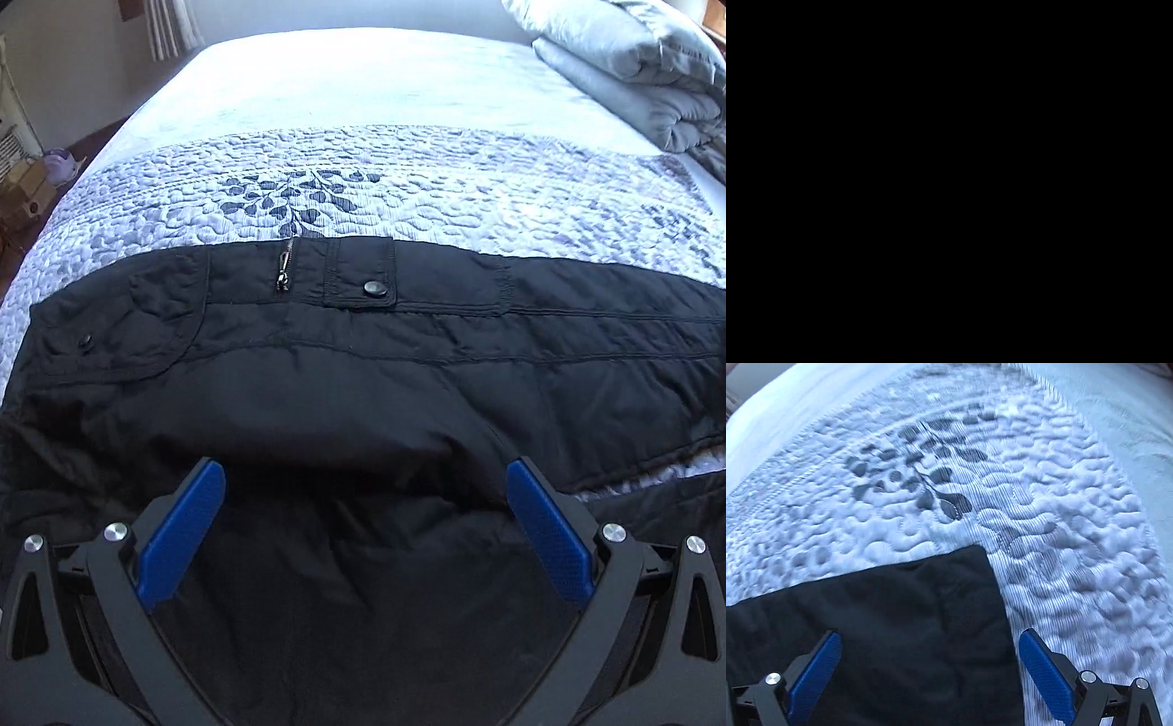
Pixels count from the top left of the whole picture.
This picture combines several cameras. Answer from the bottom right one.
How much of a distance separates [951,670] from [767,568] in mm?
246

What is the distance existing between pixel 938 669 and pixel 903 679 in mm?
25

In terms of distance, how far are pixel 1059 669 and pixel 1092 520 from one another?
0.399 ft

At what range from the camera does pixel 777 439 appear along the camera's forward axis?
34.7 cm

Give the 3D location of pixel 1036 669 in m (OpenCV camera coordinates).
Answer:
(0.046, 0.061, 0.093)

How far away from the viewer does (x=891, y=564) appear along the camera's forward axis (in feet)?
0.542

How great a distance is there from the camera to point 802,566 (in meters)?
0.192

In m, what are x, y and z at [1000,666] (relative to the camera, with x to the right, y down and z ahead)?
(0.035, 0.077, 0.125)

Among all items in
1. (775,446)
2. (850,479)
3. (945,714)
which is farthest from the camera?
(775,446)

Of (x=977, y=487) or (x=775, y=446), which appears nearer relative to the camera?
(x=977, y=487)

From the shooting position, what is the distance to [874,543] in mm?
183

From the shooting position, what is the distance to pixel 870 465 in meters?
0.221

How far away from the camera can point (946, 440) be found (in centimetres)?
21.0

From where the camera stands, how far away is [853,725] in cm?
11.1

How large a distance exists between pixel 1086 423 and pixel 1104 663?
23.4 cm

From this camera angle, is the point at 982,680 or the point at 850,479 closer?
the point at 982,680

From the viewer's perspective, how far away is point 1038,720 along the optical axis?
0.346 feet
